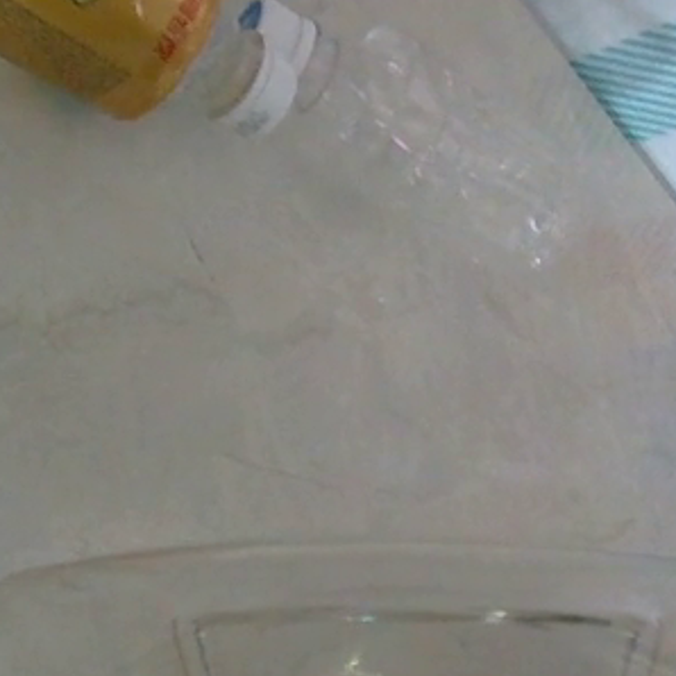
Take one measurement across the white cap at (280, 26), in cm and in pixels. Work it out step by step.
Real size ≈ 2.7 cm
Opposite edges: (253, 2), (311, 53)
Apparent size = √((311 − 253)² + (53 − 2)²) = 77 px
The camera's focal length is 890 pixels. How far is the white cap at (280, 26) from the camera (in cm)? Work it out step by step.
Distance = focal length × real size ÷ apparent size = 890 × 2.7 ÷ 77 = 31.2 cm
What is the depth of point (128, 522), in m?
0.294
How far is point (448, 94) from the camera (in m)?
0.444
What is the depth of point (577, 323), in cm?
52.9
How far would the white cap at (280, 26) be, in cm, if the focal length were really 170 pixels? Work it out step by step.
Distance = focal length × real size ÷ apparent size = 170 × 2.7 ÷ 77 = 6.0 cm
